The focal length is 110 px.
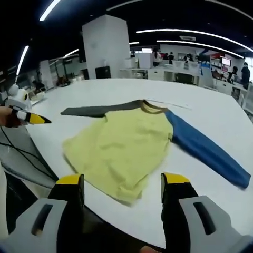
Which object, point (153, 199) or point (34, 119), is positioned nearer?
point (153, 199)

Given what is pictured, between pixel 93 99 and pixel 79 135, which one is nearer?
pixel 79 135

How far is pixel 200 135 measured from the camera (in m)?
0.324

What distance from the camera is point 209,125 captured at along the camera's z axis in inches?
14.60

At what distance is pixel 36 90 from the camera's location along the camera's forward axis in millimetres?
3806

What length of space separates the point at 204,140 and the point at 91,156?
35.5 centimetres

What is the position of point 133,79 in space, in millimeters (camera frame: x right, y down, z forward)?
(82, -521, 1169)

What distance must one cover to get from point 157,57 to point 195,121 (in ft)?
15.564

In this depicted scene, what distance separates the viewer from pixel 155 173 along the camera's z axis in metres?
0.238

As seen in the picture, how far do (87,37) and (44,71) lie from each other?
3583mm

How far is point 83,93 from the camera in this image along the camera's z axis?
894 mm

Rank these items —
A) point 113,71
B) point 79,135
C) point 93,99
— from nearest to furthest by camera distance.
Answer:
point 79,135
point 93,99
point 113,71

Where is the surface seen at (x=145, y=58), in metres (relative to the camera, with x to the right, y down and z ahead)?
(0.459, -1.569, 2.220)

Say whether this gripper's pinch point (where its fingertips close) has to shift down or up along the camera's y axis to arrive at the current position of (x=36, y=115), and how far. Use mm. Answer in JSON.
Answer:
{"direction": "up", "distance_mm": 86}

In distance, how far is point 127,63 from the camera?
8.198 ft

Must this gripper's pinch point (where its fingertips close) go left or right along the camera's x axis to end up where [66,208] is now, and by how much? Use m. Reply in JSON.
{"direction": "left", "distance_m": 0.044}

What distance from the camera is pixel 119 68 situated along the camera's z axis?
295.9 centimetres

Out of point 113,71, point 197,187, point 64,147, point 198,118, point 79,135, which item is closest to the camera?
point 197,187

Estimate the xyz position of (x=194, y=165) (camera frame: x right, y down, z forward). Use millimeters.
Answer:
(178, 100, 238)

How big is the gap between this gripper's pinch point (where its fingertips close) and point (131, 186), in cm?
10.7

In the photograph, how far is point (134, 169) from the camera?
24.8 cm

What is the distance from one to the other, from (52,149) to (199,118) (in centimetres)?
60.6

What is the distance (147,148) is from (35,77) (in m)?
6.490

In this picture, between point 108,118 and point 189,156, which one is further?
point 108,118

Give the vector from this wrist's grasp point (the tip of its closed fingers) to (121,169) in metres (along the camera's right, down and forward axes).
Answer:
(-0.018, 0.048, 0.122)

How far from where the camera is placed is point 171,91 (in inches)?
29.60

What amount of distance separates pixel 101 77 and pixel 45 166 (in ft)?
9.453
